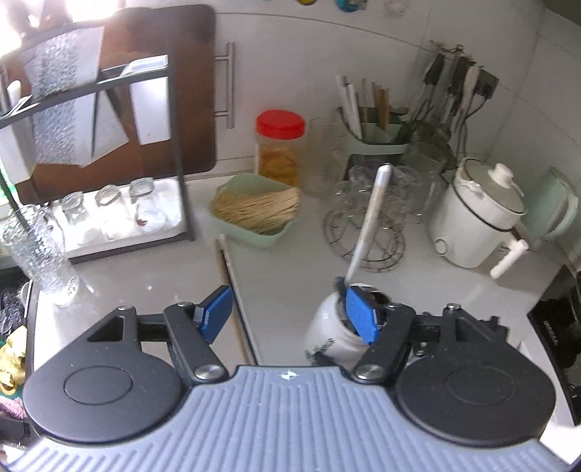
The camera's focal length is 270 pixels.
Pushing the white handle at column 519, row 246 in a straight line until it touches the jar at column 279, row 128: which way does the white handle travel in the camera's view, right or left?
Left.
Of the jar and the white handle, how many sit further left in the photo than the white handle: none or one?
One.
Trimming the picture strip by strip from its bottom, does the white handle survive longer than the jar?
No.
